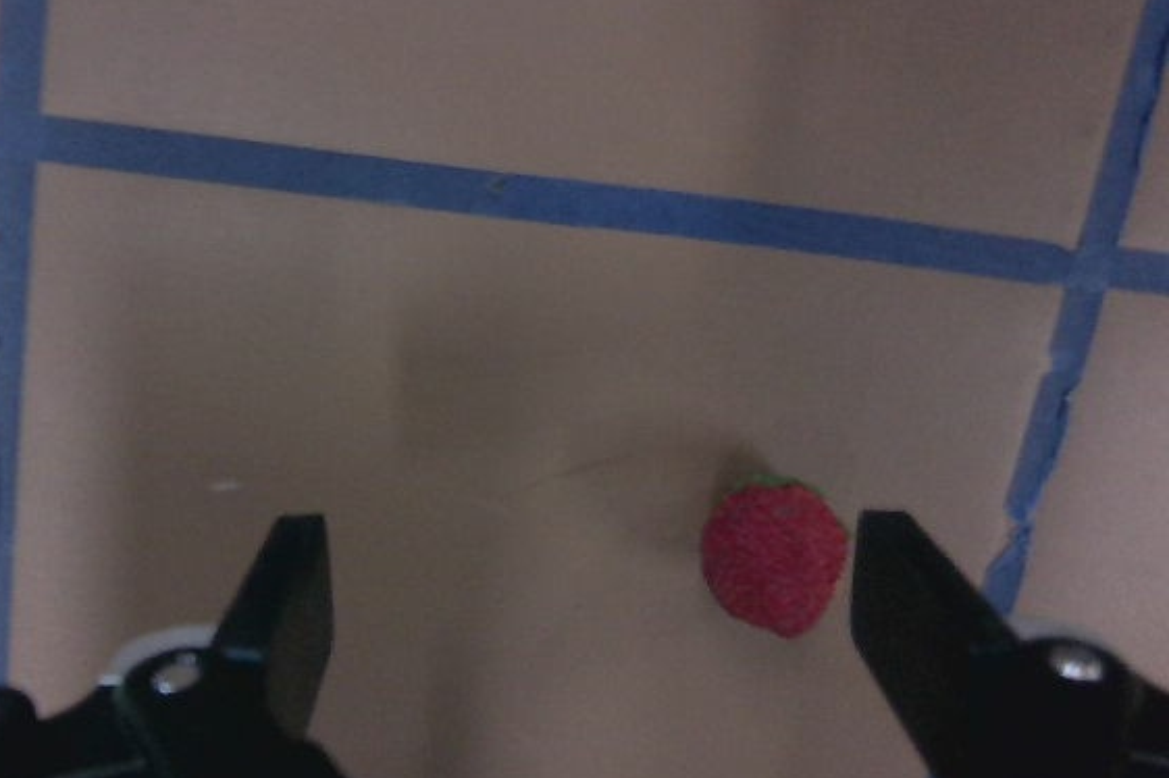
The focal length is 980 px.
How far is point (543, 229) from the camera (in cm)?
20.8
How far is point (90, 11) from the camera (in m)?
0.19
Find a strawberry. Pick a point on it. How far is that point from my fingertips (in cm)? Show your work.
Where the fingertips would meet: pixel (590, 556), depth: about 15.9 cm
Strawberry: pixel (774, 541), depth: about 20.0 cm
Ahead = object depth - fingertip depth = 20.0 - 15.9 = 4.1 cm
Right of the fingertips: about 4.1 cm
Down from the fingertips: about 0.7 cm
Total distance = sqrt(ahead^2 + right^2 + down^2) = sqrt(4.1^2 + 4.1^2 + 0.7^2) = 5.8 cm
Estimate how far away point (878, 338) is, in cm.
21.9
